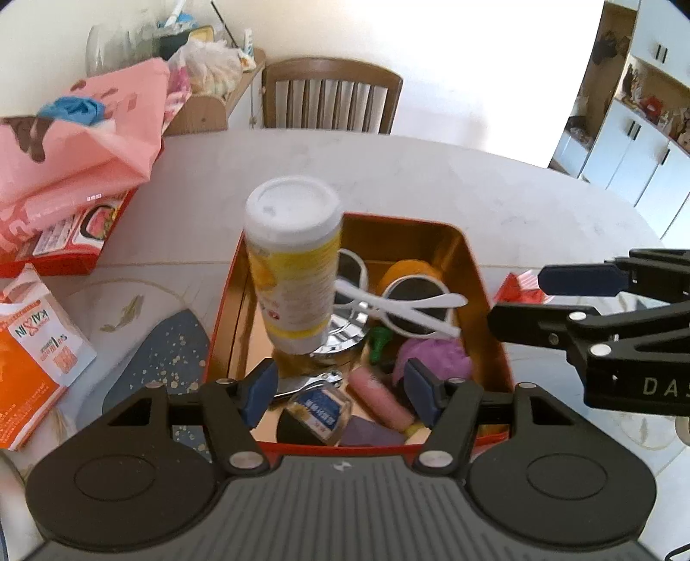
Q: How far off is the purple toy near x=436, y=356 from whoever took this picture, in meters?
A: Maybe 0.192 meters.
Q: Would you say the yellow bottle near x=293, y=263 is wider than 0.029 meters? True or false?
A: True
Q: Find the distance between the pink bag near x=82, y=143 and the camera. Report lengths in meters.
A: Depth: 0.155 meters.
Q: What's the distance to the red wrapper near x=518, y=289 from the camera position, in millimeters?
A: The depth is 285 millimeters.
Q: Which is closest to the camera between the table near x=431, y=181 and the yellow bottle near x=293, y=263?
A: The yellow bottle is the nearer one.
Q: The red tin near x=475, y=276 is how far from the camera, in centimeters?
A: Roughly 23.5 centimeters from the viewpoint.
